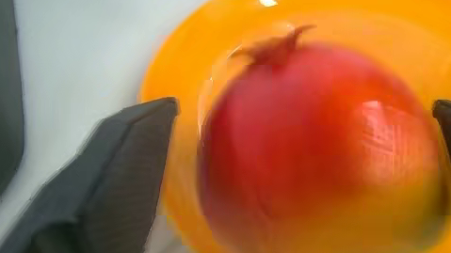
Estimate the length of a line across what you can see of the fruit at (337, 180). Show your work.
True size ≈ 6.1 cm
Endpoints: (209, 114), (438, 232)
Size in the image = sqrt((438 - 209)^2 + (232 - 114)^2) = 258 px
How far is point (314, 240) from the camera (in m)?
0.080
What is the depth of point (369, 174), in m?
0.077
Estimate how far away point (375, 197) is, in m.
0.077
